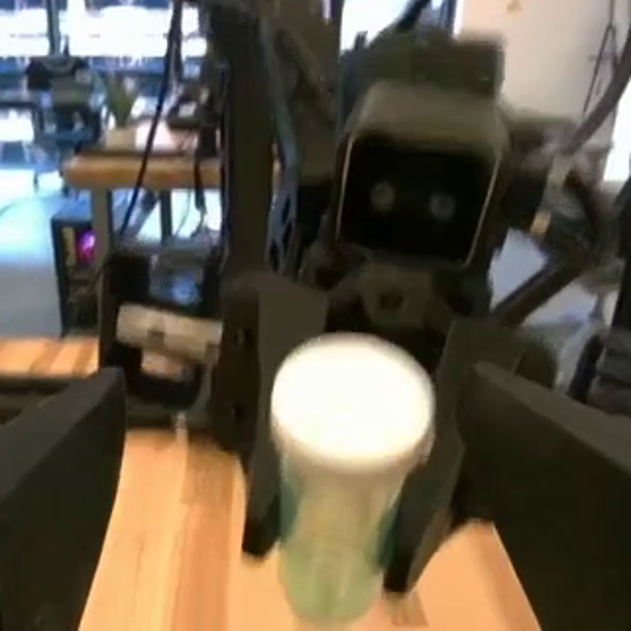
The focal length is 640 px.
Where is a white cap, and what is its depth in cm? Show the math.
Pixel: (354, 394)
Endpoints: (272, 403), (433, 403)
Span in the image = 433 - 272 = 161 px
Physical span ≈ 2.7 cm
Depth = focal length * physical span / span in the image = 640 * 2.7 / 161 = 10.7 cm
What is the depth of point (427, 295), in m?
0.19
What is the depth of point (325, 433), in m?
0.10
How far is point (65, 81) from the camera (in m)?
3.69
